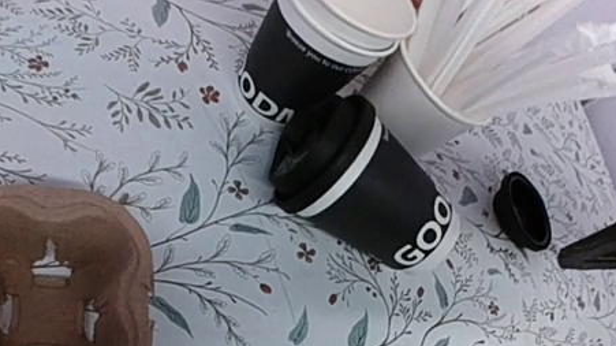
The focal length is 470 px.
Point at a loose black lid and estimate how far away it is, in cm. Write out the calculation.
Location: (522, 209)
Edges: (506, 175), (536, 250)
Span in pixels = √((536 − 506)² + (250 − 175)²) = 81 px
True span ≈ 8.4 cm
Distance from the camera = focal length × true span ÷ span in pixels = 470 × 8.4 ÷ 81 = 48.7 cm
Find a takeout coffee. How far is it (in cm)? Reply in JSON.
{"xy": [362, 189], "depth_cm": 26.9}
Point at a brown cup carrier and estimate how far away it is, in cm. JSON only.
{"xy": [43, 283], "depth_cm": 20.0}
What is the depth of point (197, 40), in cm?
32.6
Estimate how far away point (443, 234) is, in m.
0.31
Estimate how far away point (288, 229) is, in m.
0.31
